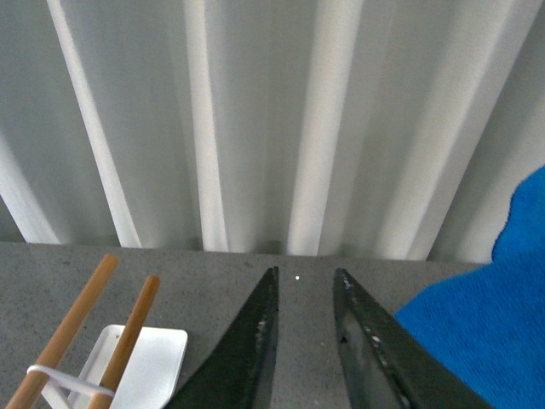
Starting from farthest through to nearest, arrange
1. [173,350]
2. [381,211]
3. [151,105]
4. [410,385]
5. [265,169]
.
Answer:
[381,211] → [265,169] → [151,105] → [173,350] → [410,385]

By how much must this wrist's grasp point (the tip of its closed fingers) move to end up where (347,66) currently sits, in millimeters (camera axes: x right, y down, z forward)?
(79, -187, 291)

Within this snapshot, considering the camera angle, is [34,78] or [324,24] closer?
[324,24]

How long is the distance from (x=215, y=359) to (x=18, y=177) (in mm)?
555

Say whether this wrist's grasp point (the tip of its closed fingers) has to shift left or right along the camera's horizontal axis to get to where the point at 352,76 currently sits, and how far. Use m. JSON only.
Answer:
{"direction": "right", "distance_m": 0.088}

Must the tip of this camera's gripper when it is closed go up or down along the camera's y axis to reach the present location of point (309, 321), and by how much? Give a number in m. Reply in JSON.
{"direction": "down", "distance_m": 0.132}

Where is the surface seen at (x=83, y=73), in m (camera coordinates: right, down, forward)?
(-0.214, -0.154, 0.382)

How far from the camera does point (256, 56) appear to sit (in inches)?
15.87

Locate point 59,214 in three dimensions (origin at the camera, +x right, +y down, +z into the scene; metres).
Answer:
(-0.344, 0.008, 0.545)

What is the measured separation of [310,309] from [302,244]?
4.60 inches

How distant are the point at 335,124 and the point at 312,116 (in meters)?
0.031

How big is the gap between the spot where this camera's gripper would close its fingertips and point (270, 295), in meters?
0.021

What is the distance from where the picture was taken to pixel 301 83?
16.75 inches

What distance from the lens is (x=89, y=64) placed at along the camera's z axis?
0.380 m

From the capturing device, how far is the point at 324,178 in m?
0.481

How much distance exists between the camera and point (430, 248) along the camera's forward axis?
1.875ft

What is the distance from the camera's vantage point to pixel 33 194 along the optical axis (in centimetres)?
50.5

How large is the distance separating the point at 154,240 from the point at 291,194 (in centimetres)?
24.7

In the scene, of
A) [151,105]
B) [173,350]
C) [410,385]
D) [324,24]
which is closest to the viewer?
[410,385]

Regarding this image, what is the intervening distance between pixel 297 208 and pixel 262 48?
230 mm

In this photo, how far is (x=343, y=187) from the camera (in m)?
0.514

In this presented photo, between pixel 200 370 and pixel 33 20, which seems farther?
pixel 33 20

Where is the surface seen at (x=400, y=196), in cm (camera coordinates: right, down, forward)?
(19.8, -2.0, 52.4)

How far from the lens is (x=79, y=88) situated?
0.398m

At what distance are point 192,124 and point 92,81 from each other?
128mm

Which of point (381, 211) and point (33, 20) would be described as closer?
point (33, 20)

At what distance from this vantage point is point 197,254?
57.4 cm
